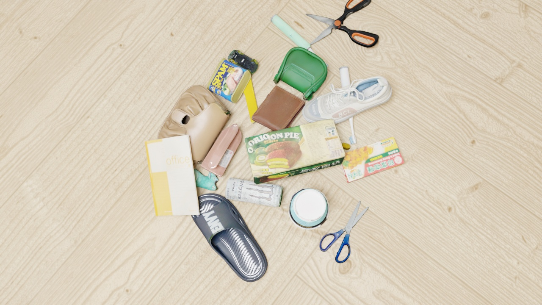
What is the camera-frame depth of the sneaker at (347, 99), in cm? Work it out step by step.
Opposite edges: (304, 118), (387, 80)
True size across the line of sight ~ 23.7 cm
Size in the image = sqrt((387 - 304)**2 + (118 - 80)**2) = 91 px
Focal length ~ 390 px
Distance from the camera = focal length * true size / size in the image = 390 * 23.7 / 91 = 101.6 cm
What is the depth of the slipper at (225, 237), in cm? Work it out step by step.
Opposite edges: (202, 194), (258, 279)
True size across the line of sight ~ 26.0 cm
Size in the image = sqrt((258 - 202)**2 + (279 - 194)**2) = 102 px
Distance from the camera = focal length * true size / size in the image = 390 * 26.0 / 102 = 99.4 cm
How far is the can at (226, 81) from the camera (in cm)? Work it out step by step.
Opposite edges: (237, 65), (220, 96)
True size across the line of sight ~ 9.9 cm
Size in the image = sqrt((237 - 220)**2 + (96 - 65)**2) = 35 px
Distance from the camera = focal length * true size / size in the image = 390 * 9.9 / 35 = 110.3 cm
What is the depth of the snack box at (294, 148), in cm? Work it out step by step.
Opposite edges: (249, 162), (339, 139)
True size across the line of sight ~ 24.1 cm
Size in the image = sqrt((339 - 249)**2 + (162 - 139)**2) = 93 px
Distance from the camera = focal length * true size / size in the image = 390 * 24.1 / 93 = 101.1 cm
